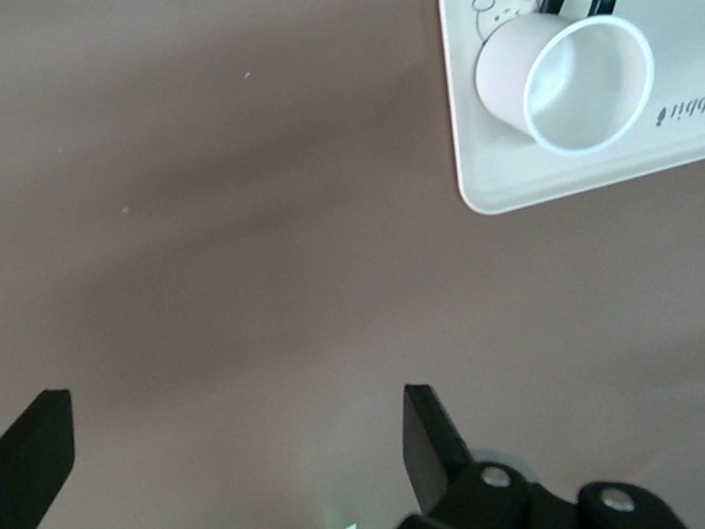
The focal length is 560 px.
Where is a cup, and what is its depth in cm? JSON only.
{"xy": [569, 80], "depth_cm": 46.1}
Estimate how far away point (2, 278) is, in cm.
45.8
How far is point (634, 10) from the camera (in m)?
0.450
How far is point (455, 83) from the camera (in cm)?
45.0
